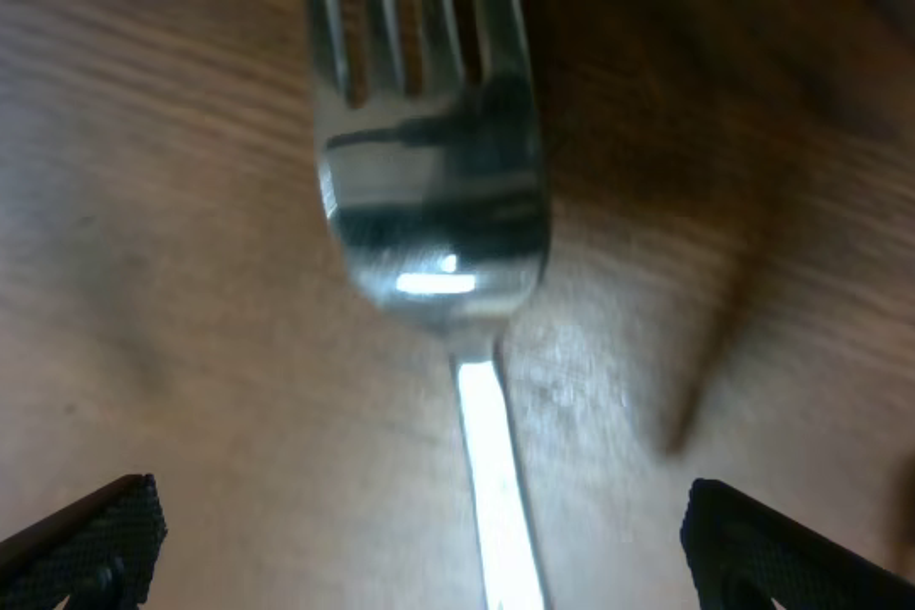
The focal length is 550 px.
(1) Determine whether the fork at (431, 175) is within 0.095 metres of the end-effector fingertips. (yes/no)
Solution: yes
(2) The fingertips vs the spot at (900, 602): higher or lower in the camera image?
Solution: higher
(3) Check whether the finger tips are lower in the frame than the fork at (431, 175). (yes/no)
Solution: yes
